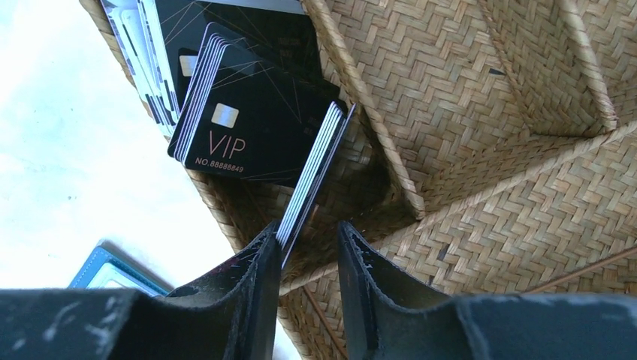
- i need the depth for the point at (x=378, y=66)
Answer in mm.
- about 188 millimetres
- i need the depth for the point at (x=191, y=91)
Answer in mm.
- about 131 millimetres
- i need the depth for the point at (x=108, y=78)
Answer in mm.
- about 195 millimetres
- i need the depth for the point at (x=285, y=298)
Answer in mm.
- about 182 millimetres
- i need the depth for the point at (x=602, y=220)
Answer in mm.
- about 200 millimetres
